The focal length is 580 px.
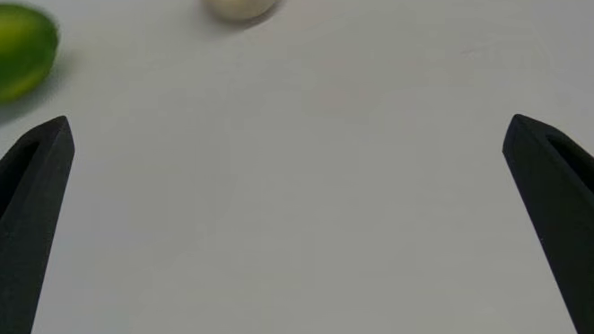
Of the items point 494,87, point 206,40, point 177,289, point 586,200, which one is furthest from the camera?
point 206,40

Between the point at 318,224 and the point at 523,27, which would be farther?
the point at 523,27

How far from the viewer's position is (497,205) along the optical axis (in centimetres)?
30.3

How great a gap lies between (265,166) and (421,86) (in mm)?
107

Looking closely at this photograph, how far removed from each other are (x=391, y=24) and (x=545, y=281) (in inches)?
7.80

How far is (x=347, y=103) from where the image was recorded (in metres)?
0.36

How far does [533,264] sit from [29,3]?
17.73 inches

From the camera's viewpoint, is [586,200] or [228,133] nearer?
[586,200]

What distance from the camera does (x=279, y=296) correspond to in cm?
29.4

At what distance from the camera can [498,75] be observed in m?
0.35

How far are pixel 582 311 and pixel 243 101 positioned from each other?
0.974 feet

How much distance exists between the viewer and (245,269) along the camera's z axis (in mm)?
305

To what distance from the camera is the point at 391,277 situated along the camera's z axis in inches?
11.38

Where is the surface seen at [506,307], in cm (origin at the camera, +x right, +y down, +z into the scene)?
(9.5, 6.4, 27.2)

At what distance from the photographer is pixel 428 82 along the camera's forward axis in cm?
36.0

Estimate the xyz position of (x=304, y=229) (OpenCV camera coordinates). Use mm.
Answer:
(3, 34, 314)

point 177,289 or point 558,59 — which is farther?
point 558,59

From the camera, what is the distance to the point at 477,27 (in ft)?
1.25

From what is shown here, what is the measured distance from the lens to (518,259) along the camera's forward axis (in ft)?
0.93

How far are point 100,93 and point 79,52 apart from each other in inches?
2.23

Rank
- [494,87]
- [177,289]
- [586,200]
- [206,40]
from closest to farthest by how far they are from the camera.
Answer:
[586,200], [177,289], [494,87], [206,40]

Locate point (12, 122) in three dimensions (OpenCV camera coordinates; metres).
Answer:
(-0.208, -0.032, 0.406)

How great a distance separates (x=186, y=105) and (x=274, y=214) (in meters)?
0.11
